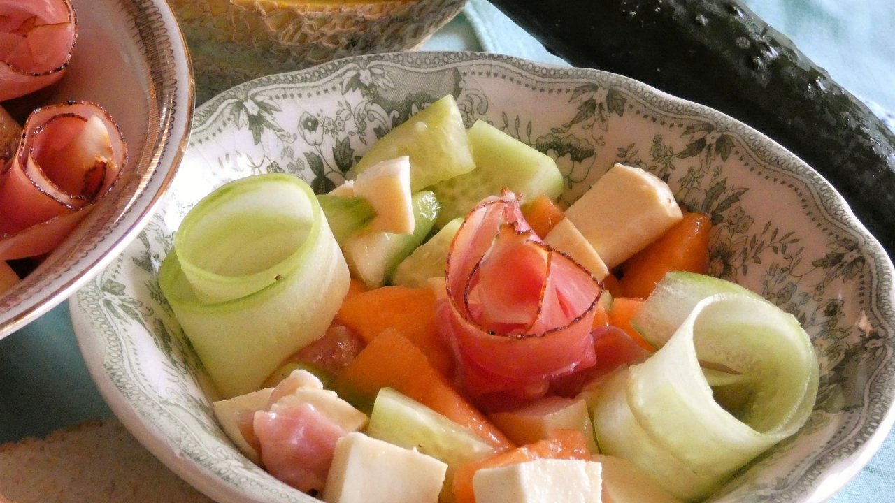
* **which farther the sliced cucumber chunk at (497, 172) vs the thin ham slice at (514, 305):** The sliced cucumber chunk
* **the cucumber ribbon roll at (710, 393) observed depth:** 233 mm
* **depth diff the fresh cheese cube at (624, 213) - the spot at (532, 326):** 42 mm
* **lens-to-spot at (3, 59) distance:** 244 mm
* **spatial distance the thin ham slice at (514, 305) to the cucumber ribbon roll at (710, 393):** 45 mm
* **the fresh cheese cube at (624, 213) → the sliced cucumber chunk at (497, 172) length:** 35 mm
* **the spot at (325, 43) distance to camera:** 320 mm
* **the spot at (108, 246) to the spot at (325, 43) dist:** 128 mm
